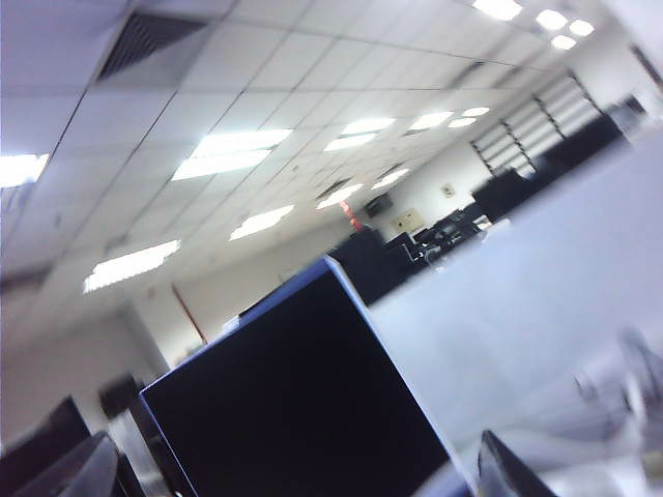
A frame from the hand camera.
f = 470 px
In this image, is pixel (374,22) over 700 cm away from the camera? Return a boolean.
false

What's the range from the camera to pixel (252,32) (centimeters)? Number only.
270.9

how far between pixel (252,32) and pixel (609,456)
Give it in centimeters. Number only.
273.5

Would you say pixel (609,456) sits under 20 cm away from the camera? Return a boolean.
false

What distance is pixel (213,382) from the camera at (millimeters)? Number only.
722

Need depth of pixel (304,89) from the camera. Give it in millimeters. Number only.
3610

